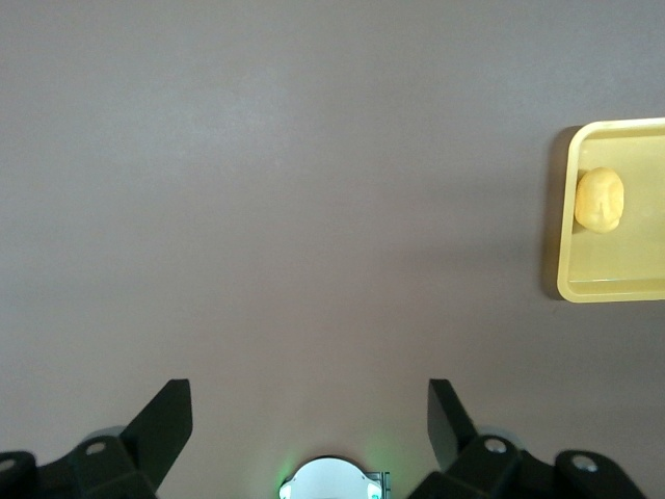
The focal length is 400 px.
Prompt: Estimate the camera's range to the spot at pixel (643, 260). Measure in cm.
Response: approximately 61 cm

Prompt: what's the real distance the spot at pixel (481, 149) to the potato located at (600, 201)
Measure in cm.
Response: approximately 18 cm

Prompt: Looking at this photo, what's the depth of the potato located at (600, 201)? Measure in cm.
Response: approximately 55 cm

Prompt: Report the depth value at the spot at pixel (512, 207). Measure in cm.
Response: approximately 60 cm

